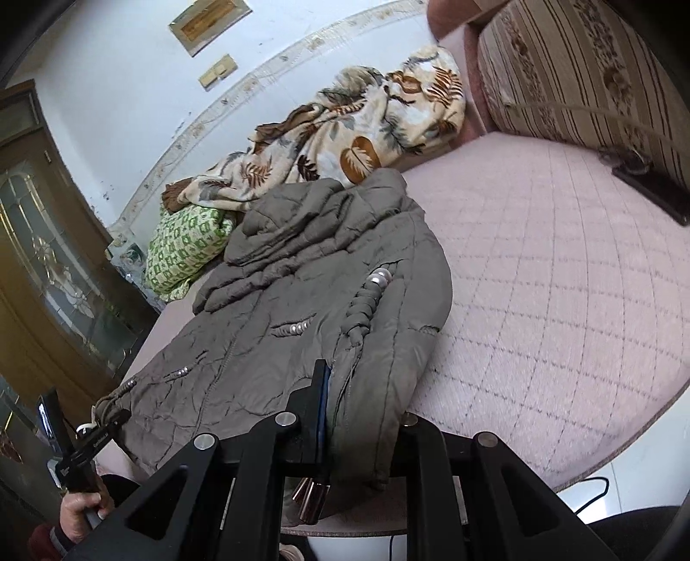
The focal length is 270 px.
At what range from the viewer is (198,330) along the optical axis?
0.43m

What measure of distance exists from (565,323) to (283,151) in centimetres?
80.8

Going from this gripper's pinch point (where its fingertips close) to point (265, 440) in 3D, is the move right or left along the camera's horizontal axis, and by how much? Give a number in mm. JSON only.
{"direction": "left", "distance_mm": 23}

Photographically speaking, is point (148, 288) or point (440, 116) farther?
point (148, 288)

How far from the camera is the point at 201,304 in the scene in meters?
0.50

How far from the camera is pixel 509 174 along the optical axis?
1.106 feet

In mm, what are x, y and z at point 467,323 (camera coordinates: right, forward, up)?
(104, 201, -22)

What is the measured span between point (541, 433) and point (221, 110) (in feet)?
4.12

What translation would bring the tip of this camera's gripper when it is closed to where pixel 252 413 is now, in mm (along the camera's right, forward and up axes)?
(-76, 71, -62)

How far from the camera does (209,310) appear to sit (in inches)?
17.84

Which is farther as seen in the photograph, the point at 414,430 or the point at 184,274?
the point at 184,274

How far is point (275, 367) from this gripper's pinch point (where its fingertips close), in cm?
12.4

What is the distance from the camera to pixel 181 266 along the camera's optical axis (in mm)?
821

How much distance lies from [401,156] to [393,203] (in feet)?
1.11

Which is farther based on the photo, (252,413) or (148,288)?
(148,288)

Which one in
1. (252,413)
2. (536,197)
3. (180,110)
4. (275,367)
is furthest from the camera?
(180,110)

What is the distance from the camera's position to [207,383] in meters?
0.28

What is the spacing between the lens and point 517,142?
42.5 cm

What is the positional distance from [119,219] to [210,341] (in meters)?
1.41

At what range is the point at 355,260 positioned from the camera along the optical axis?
1.034 feet

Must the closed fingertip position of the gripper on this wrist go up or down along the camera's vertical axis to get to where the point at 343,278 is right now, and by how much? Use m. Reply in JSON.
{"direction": "up", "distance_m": 0.057}

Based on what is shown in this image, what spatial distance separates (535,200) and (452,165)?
295mm

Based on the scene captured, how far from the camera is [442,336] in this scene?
0.21 m

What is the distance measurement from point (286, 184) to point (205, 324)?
32.2 cm

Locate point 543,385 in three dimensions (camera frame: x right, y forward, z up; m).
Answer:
(0.132, 0.129, -0.057)

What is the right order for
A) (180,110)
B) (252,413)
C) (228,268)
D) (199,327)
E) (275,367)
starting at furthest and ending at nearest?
(180,110)
(228,268)
(199,327)
(275,367)
(252,413)

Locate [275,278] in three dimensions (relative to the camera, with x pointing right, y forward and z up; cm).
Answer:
(-10.5, 41.4, 3.0)
